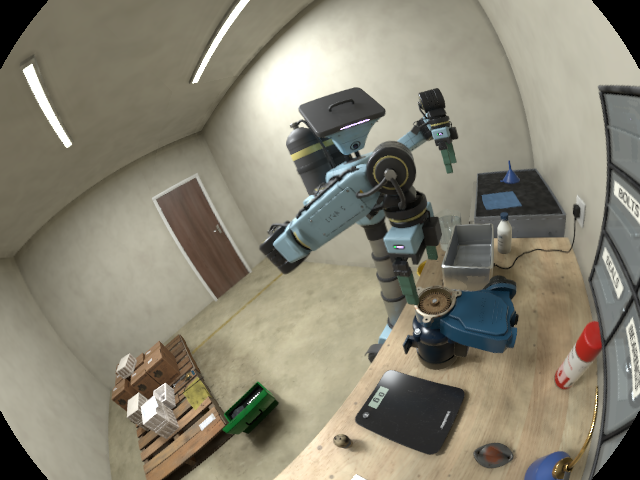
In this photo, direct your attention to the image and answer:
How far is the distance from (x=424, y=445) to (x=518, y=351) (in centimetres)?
32.2

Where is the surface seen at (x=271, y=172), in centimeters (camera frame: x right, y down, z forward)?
(-62.9, -87.6, 269.7)

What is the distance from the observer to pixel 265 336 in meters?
2.167

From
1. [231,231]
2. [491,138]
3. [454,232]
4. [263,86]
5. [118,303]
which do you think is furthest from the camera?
[231,231]

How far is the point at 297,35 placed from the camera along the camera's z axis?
136.0cm

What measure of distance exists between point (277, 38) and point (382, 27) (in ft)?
3.567

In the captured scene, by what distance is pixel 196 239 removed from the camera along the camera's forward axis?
10.568 feet

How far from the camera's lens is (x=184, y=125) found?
101.95 inches

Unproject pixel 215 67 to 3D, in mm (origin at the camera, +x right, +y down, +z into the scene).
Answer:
(-1084, -1789, 1582)

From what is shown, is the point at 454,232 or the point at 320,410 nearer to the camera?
the point at 454,232

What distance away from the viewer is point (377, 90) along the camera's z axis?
4.451ft

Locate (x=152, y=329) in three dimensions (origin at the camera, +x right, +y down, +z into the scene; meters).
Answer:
(-2.768, 1.479, 2.651)

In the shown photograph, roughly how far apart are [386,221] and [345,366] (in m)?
1.352

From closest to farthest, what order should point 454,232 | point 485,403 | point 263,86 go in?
1. point 485,403
2. point 454,232
3. point 263,86

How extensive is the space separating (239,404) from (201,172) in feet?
11.574

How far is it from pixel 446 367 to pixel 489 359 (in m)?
0.117

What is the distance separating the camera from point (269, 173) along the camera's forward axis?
2733 millimetres

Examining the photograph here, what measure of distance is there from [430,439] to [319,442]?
26.1 centimetres

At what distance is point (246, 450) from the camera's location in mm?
997

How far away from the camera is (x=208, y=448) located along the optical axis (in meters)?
1.008

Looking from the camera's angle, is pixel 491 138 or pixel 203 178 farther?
pixel 203 178

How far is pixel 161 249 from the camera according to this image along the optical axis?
2874 millimetres

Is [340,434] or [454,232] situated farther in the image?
[454,232]
